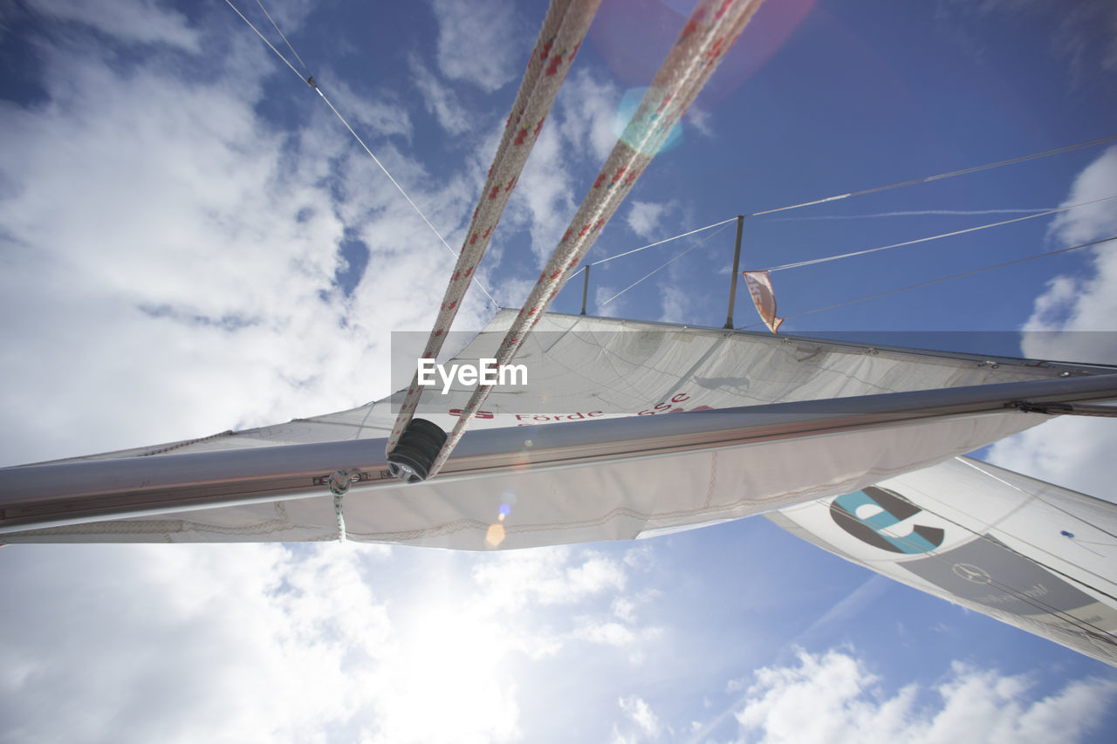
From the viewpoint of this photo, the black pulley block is 50.5 cm away.
